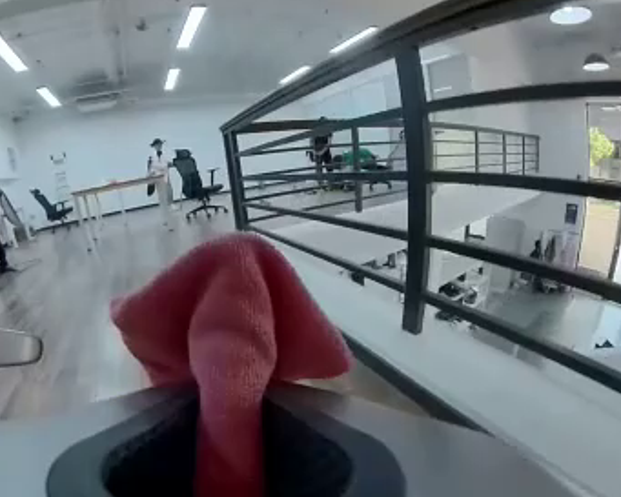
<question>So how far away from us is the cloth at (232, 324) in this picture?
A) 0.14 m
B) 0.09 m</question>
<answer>B) 0.09 m</answer>
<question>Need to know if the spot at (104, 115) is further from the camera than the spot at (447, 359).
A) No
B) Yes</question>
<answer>B) Yes</answer>
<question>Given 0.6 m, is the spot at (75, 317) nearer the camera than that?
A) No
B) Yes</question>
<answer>A) No</answer>
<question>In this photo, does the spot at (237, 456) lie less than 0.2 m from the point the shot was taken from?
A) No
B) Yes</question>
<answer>B) Yes</answer>
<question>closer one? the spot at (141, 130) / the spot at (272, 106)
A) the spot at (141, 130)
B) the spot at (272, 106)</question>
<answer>B) the spot at (272, 106)</answer>
